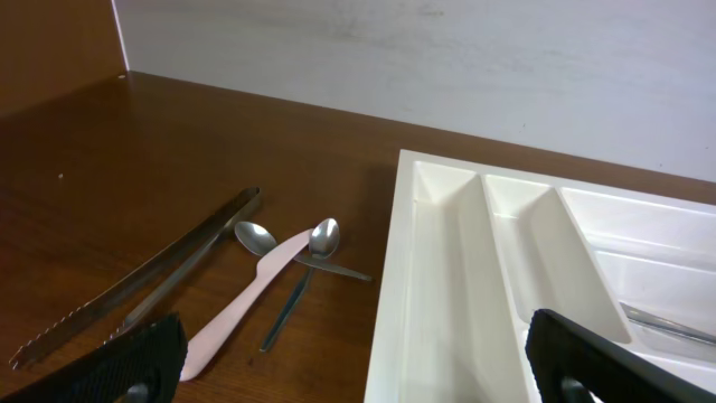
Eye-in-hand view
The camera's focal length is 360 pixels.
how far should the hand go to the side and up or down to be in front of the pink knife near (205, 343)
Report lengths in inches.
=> You'd go 4.2 in left and 4.9 in down.
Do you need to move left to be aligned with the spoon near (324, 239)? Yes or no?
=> yes
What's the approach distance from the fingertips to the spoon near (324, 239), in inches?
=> 8.3 in ahead.
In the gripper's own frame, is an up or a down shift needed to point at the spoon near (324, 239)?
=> You'd move down.
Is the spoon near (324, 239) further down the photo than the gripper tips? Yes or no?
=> No.
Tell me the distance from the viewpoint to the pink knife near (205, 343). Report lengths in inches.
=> Maybe 9.9 in.
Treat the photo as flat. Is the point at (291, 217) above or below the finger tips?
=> In the photo, the point at (291, 217) is above the finger tips.
